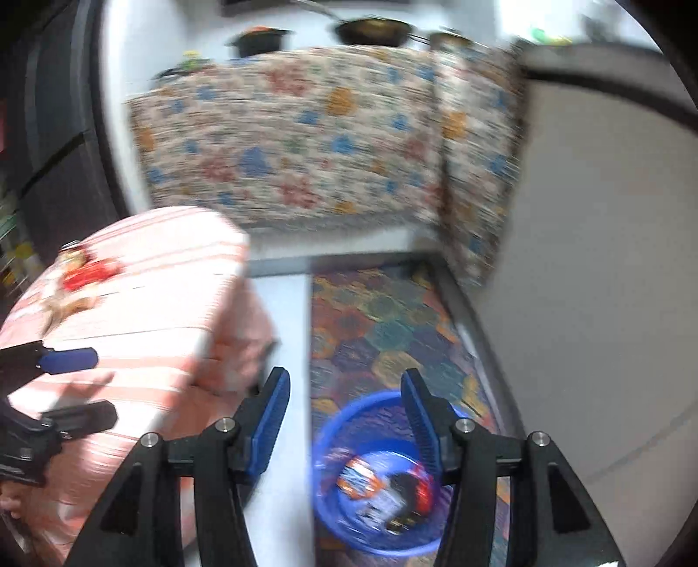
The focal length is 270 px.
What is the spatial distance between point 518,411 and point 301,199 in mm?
813

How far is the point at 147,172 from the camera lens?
62.8 cm

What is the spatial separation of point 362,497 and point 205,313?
0.427 metres

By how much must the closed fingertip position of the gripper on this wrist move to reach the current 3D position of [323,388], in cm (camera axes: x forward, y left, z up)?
(52.4, 5.5, -18.3)

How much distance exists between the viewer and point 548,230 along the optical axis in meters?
0.367

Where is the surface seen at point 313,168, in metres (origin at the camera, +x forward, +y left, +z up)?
(0.703, 0.089, 0.381)

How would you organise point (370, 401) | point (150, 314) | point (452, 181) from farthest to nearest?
point (452, 181) → point (370, 401) → point (150, 314)

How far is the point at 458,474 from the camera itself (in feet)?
0.202

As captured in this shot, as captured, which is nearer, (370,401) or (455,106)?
(370,401)

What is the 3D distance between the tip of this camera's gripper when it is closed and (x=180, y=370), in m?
0.144

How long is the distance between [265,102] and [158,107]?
1.134ft

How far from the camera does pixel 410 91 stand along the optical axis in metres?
0.548

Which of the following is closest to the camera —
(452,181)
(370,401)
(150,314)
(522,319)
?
(150,314)

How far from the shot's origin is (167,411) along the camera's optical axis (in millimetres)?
158

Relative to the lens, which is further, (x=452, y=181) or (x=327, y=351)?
(x=327, y=351)

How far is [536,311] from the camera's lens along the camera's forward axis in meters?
0.425

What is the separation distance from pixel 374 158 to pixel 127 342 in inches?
28.66

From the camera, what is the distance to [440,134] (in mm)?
580

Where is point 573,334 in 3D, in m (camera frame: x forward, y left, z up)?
(0.321, -0.374, -0.055)

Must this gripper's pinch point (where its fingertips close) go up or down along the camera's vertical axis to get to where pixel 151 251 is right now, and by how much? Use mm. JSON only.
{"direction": "up", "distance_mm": 112}

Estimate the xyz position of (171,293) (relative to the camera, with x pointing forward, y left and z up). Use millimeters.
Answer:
(249, 187, 9)

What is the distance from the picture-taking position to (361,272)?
1.002 metres

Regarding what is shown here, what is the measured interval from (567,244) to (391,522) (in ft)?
1.879

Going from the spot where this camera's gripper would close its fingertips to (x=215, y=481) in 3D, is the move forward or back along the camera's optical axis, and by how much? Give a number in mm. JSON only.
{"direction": "back", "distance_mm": 76}

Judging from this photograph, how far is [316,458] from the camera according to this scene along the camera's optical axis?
0.307 m

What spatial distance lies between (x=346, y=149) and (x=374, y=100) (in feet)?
0.546

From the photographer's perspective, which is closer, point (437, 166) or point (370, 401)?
point (370, 401)
